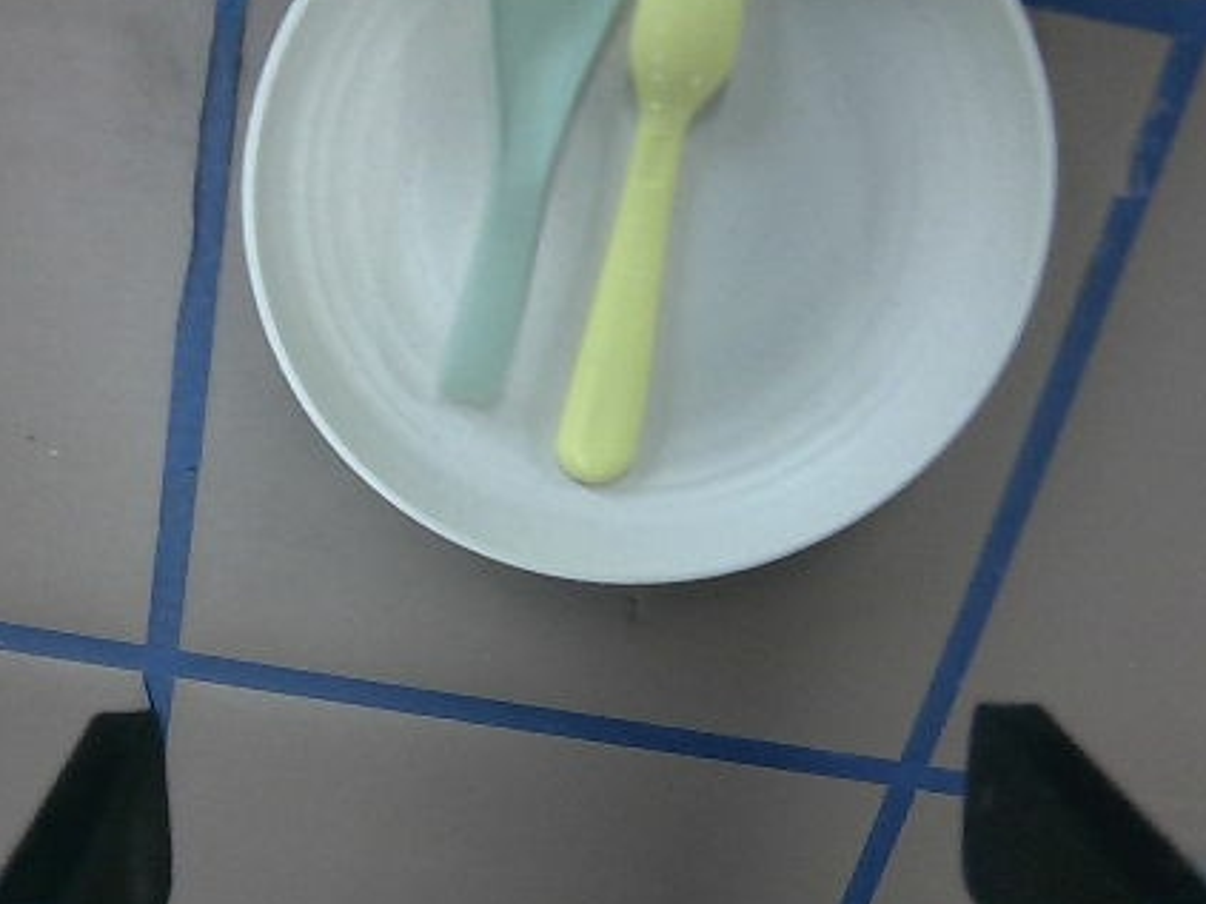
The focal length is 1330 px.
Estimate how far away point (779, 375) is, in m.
0.370
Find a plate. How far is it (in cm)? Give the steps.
Position in the image: (865, 201)
Endpoints: (243, 185), (1053, 185)
Apparent size = 1053 − 243 = 810 px
True size ≈ 19.5 cm
Distance = focal length × true size / apparent size = 1330 × 19.5 / 810 = 32.0 cm
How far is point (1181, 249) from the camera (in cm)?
35.7
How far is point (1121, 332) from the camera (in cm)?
36.6
